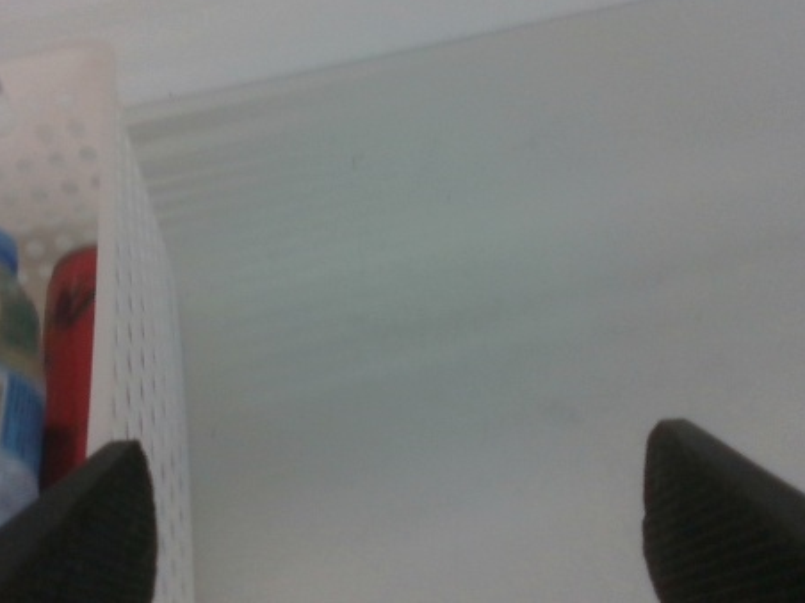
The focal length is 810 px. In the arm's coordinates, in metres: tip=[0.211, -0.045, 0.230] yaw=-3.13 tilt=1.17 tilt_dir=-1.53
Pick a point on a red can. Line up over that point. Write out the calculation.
Red can: pixel (73, 354)
Going straight down, the gripper lands: below the image
Error right in the image ≈ -0.148 m
Error up in the image ≈ 0.170 m
Image right, in the arm's axes = (cos(yaw), sin(yaw)) = (cos(-3.13), sin(-3.13)) = (-1.000, -0.012)
Image up, in the arm's axes = (-sin(yaw), cos(yaw)) = (0.012, -1.000)
Move = error right × image right + error up × image up = -0.148 × (-1.000, -0.012) + 0.170 × (0.012, -1.000) = (0.150, -0.168) m
Target = tip + move = (0.211, -0.045) + (0.150, -0.168) = (0.361, -0.213) m
Length of the move = √(0.150² + (-0.168)²) = 0.225 m
Already lined up (within 0.02 m)? 0.225 ≥ 0.02, so no
